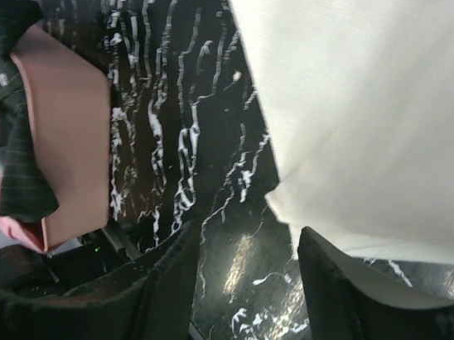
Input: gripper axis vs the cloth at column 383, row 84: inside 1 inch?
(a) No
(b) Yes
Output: a
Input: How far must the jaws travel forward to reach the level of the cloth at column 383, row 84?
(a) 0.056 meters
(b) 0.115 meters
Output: a
